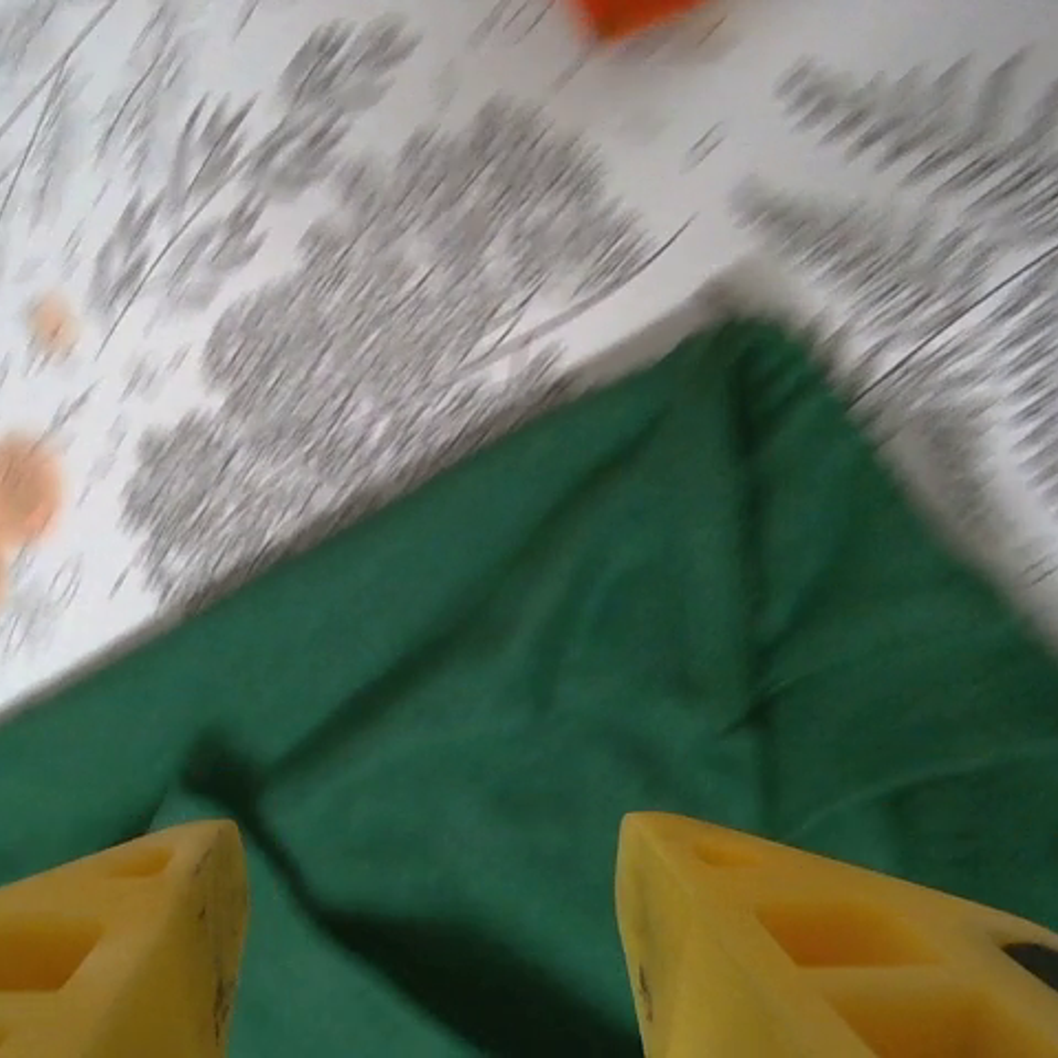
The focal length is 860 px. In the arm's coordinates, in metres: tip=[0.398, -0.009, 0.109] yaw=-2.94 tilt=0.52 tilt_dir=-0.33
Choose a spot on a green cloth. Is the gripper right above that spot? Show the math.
Green cloth: pixel (675, 600)
Going straight down, the gripper lands at: (626, 623)
Offset right in the picture ≈ 0.010 m
Offset up in the picture ≈ 0.006 m
Picture right, in the arm's axes = (cos(yaw), sin(yaw)) = (cos(-2.94), sin(-2.94)) = (-0.980, -0.200)
Picture up, in the arm's axes = (-sin(yaw), cos(yaw)) = (0.200, -0.980)
Move = offset right × picture right + offset up × picture up = 0.010 × (-0.980, -0.200) + 0.006 × (0.200, -0.980) = (-0.009, -0.008) m
Goal = tip + move = (0.398, -0.009) + (-0.009, -0.008) = (0.389, -0.017) m
Length of the move = √((-0.009)² + (-0.008)²) = 0.012 m
Lined up (within 0.02 m)? 0.012 < 0.02, so yes
